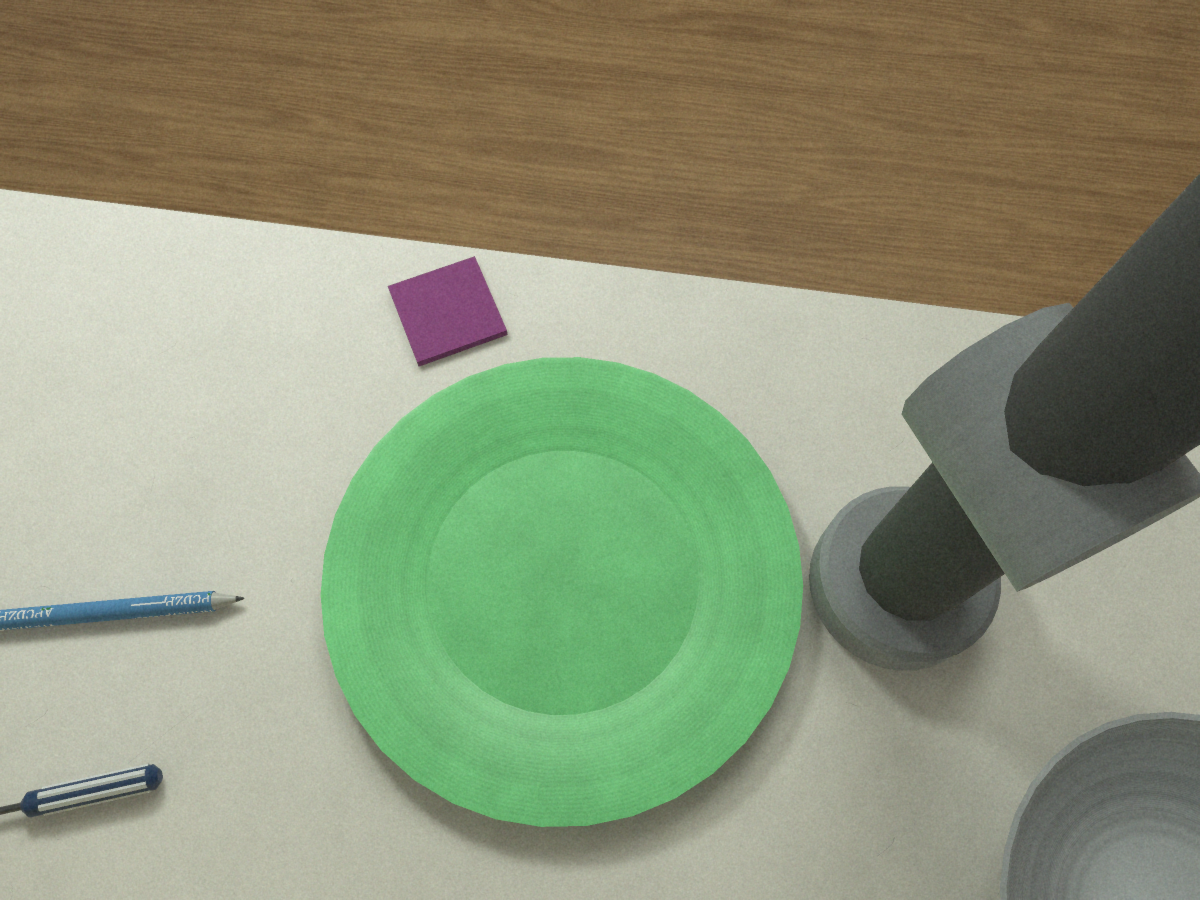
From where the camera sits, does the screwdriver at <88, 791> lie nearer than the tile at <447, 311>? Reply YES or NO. YES
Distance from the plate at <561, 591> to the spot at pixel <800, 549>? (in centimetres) 13.8
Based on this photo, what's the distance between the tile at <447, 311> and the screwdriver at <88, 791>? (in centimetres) 32.6
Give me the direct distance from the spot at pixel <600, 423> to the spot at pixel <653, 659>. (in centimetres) 14.0
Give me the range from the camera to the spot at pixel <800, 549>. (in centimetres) 55.3
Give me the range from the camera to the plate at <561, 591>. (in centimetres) 53.9
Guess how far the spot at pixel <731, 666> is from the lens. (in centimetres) 51.6
